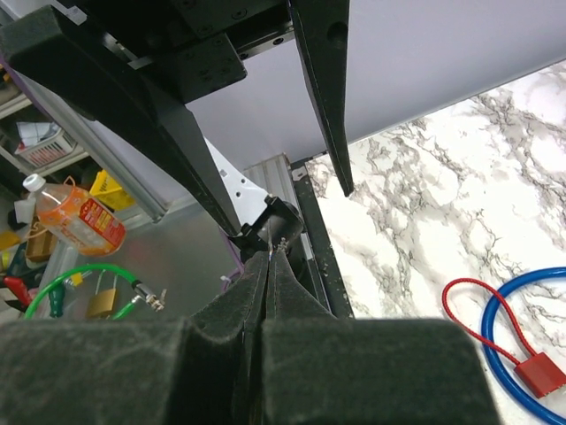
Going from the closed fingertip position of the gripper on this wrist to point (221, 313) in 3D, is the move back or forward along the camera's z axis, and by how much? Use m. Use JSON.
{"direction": "back", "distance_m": 0.066}

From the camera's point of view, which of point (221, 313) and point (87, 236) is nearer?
point (221, 313)

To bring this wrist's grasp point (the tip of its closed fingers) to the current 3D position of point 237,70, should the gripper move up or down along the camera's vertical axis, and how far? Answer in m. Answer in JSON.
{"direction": "up", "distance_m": 0.090}

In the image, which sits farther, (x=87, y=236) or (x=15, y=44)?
(x=87, y=236)

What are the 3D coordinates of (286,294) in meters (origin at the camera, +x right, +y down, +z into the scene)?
(0.000, 0.022, 0.095)

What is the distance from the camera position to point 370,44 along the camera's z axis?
0.602 m

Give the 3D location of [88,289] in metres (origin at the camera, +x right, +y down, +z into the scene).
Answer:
(-0.381, 0.146, 0.667)

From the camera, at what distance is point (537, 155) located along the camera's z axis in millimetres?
516

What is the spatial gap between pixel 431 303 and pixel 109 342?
1.506ft

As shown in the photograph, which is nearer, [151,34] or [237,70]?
[151,34]

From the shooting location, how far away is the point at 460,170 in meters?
0.549

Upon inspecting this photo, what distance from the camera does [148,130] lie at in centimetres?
13.2

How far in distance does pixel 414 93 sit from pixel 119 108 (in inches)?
26.52

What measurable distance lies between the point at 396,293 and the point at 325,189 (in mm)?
238

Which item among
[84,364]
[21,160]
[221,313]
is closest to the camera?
[84,364]

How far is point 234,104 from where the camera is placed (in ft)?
2.090

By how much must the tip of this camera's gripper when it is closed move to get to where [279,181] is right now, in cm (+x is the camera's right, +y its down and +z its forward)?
(-0.6, -8.3, 53.8)

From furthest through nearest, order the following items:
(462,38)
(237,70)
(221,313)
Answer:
(462,38) → (237,70) → (221,313)

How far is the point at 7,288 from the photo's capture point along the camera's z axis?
65.6cm

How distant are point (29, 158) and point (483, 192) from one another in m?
2.355

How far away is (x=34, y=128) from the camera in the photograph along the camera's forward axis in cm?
196.8

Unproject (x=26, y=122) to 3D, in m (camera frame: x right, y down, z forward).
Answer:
(-1.476, -0.524, 1.960)

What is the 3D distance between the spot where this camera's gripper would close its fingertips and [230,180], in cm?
26.0

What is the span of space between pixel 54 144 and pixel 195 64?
225.1cm

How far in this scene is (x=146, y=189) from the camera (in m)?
0.711

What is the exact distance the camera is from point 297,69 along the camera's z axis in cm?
61.1

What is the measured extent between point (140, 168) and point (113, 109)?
0.615 meters
